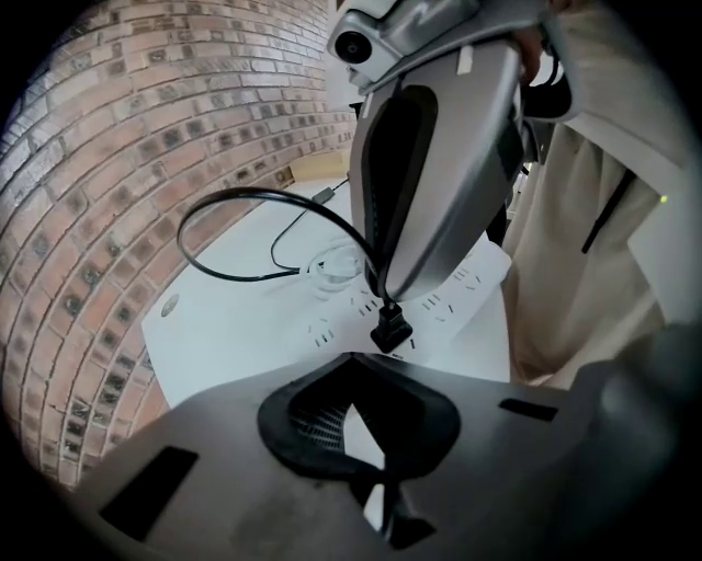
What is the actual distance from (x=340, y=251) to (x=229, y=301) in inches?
7.07

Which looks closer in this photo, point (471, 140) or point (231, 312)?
point (471, 140)

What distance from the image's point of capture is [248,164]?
16.00 inches

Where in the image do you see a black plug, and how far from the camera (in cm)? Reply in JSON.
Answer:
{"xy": [392, 329], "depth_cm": 9.8}

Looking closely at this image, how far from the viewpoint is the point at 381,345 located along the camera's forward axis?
0.104 m

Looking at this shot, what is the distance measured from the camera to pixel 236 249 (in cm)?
30.7

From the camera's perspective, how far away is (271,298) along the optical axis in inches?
7.73

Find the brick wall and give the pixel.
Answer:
(133,163)

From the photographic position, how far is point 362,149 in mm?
89

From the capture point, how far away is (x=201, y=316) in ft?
0.644

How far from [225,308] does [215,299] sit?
3.9 cm

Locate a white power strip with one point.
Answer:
(460, 288)

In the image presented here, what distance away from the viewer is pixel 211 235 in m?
0.363

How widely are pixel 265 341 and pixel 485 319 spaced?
0.223 meters

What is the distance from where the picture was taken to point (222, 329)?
0.574 ft

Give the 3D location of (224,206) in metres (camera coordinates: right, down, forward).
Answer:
(-0.355, -0.193, 0.379)

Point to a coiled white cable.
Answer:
[336, 265]

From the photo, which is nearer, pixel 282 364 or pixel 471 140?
pixel 471 140

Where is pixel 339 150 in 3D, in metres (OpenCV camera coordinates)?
(-0.039, -0.416, 0.475)

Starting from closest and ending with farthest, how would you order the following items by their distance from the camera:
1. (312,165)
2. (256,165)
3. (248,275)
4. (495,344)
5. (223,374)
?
(495,344) → (223,374) → (248,275) → (256,165) → (312,165)

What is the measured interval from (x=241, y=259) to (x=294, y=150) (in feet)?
1.778
